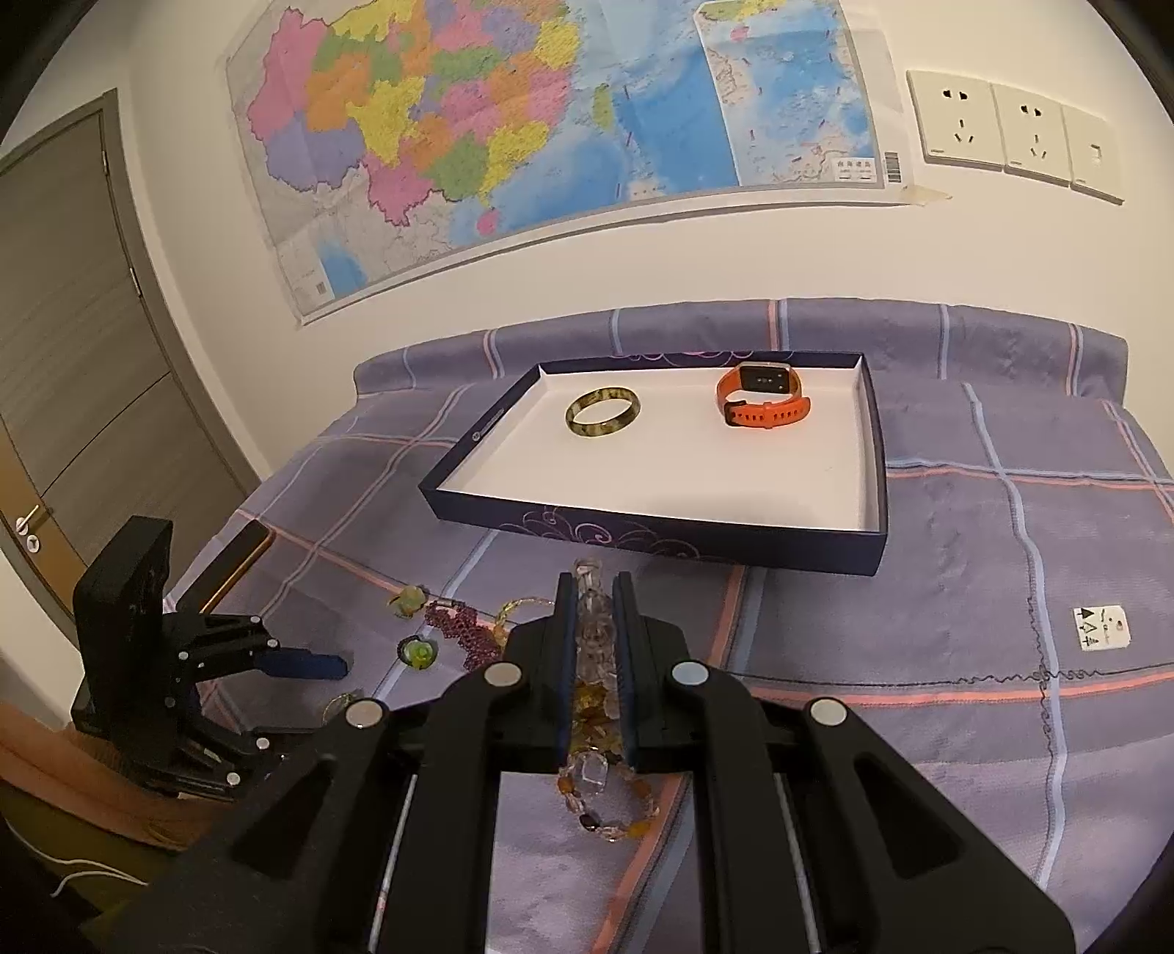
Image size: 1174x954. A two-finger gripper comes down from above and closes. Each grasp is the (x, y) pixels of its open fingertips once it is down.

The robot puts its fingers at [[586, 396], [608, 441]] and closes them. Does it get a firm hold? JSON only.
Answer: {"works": true}

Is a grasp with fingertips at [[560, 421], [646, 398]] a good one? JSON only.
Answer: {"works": true}

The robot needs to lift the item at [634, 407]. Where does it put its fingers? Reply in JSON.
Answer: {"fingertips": [[555, 429], [650, 400]]}

